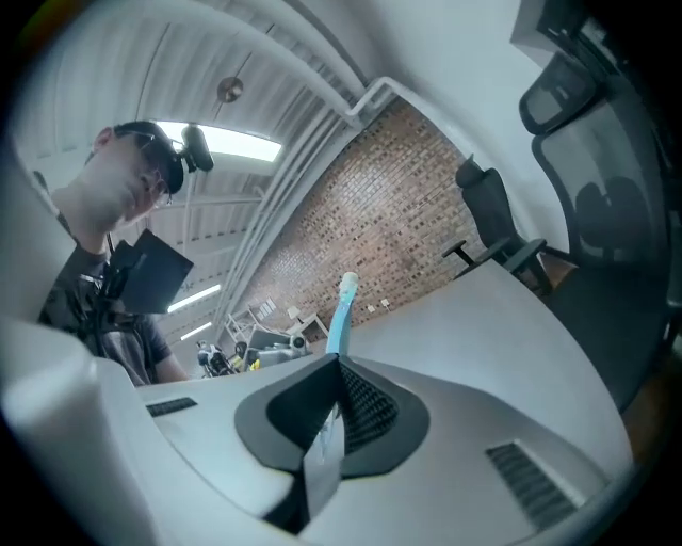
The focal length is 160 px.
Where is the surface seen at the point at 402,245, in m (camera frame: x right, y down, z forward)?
(0.738, -0.323, 1.837)

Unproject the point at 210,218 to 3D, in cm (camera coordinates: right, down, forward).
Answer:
(-200.8, -84.4, 200.8)

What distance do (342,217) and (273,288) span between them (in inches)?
88.00

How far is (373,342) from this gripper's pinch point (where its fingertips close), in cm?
53.7

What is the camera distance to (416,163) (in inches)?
57.68

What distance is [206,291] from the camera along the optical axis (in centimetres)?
265.7

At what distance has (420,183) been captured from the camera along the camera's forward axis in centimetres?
152.1

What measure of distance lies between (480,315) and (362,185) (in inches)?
75.59

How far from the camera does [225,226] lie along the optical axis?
2406 mm

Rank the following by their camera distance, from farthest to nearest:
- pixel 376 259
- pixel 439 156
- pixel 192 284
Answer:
1. pixel 192 284
2. pixel 376 259
3. pixel 439 156

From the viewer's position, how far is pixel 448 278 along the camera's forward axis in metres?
1.68

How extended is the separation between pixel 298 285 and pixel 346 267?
1096mm

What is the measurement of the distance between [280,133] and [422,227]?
6.829 feet

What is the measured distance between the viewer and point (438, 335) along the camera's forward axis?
366 millimetres

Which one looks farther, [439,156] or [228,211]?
[228,211]

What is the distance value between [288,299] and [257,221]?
1.63m

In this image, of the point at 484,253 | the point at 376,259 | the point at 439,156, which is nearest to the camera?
the point at 484,253

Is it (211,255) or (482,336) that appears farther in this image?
(211,255)

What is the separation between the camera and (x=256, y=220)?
2.21 m

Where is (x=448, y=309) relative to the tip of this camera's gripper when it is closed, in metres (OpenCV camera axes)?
(0.335, 0.060, 0.325)

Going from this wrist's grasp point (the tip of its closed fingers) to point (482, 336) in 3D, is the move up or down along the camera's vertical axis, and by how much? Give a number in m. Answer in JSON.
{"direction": "down", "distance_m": 0.078}

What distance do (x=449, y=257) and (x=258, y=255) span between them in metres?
3.38

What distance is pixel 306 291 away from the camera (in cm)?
285.9

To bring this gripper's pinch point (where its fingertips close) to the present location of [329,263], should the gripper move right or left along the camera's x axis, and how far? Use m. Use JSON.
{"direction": "left", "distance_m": 0.159}

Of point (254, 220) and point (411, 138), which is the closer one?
point (411, 138)

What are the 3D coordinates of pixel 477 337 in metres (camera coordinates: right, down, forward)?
(0.287, 0.136, 0.262)

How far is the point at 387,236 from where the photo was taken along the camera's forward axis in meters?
1.89
